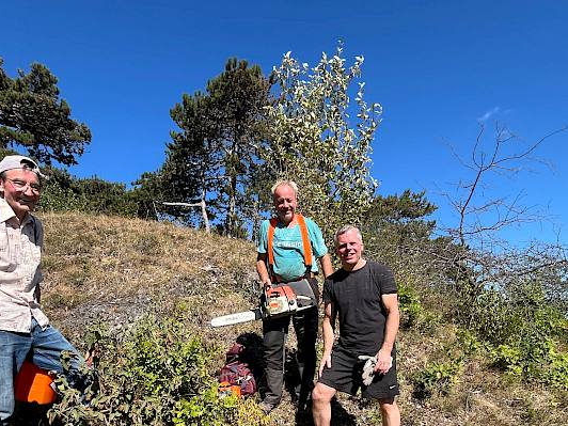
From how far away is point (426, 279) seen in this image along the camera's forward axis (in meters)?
6.12

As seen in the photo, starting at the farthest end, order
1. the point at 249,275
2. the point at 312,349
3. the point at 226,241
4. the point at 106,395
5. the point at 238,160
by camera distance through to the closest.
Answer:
the point at 238,160 → the point at 226,241 → the point at 249,275 → the point at 312,349 → the point at 106,395

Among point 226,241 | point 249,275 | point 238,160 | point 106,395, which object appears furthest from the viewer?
point 238,160

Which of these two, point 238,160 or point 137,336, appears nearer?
point 137,336

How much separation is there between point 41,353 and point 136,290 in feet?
12.4

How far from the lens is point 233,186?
18786mm

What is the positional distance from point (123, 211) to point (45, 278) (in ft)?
39.1

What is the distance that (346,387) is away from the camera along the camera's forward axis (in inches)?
107

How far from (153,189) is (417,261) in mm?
15923

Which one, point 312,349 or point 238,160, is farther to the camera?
point 238,160

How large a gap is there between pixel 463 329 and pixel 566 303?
150 cm

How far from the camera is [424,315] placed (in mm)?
5498

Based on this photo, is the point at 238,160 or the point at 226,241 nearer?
the point at 226,241

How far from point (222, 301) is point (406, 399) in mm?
2928

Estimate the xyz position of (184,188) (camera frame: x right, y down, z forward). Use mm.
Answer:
(-5030, -1256, 20222)

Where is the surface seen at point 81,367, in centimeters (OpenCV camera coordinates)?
(-132, 101, 264)

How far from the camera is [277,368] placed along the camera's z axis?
334cm

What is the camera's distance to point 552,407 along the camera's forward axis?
3852 mm

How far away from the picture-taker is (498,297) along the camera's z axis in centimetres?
535

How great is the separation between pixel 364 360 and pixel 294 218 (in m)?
1.22

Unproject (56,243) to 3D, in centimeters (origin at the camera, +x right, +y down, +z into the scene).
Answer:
(-456, 62, 812)

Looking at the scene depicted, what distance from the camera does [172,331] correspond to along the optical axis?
316 cm

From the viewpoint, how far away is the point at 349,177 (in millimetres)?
5196
